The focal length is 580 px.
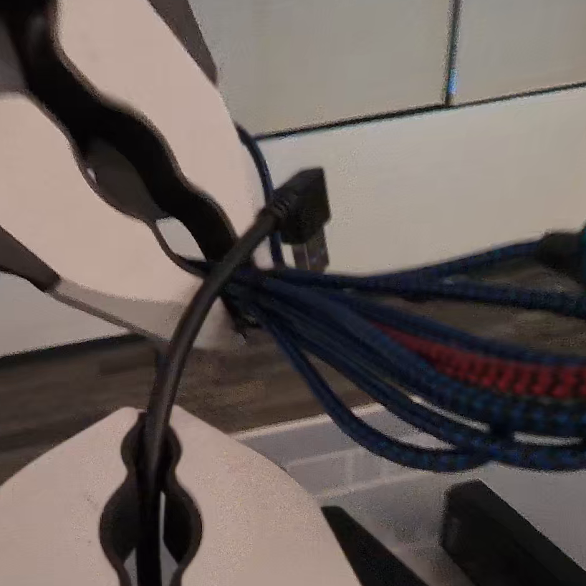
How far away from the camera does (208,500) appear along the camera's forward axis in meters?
0.092

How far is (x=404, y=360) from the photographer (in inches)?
3.85

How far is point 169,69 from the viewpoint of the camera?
0.152 meters

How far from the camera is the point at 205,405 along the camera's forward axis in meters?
2.048

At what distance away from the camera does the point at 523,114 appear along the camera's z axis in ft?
10.024

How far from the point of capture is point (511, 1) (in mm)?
2959

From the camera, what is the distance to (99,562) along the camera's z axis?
7.4 cm

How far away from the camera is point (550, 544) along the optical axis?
0.310 metres

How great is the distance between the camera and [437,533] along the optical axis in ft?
1.264
